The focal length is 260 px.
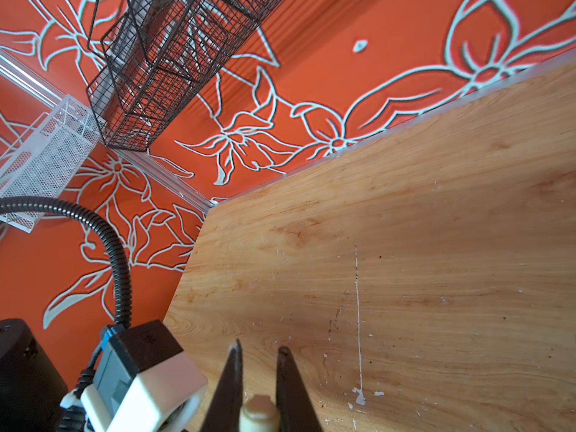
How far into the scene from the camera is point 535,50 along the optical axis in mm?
354

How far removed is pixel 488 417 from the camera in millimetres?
222

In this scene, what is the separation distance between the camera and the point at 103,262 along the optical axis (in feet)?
2.029

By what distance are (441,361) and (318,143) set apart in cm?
40.4

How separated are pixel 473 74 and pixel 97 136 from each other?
0.703 metres

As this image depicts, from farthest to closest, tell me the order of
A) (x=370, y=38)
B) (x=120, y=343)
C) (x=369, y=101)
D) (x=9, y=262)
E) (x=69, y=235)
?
(x=69, y=235), (x=9, y=262), (x=369, y=101), (x=370, y=38), (x=120, y=343)

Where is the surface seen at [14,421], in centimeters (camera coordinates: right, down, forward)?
(-15.5, 10.9, 13.0)

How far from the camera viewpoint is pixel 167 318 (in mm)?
648

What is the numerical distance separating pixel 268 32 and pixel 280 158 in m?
0.257

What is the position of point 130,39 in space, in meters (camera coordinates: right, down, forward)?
(-0.267, -0.279, 0.404)

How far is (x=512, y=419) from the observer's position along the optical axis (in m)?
0.214

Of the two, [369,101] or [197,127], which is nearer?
[369,101]

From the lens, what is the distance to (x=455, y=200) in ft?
1.067

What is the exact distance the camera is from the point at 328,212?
45.2 centimetres

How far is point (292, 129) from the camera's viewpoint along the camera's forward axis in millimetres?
535

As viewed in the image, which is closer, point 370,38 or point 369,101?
point 370,38

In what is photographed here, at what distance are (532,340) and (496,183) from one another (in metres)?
0.150
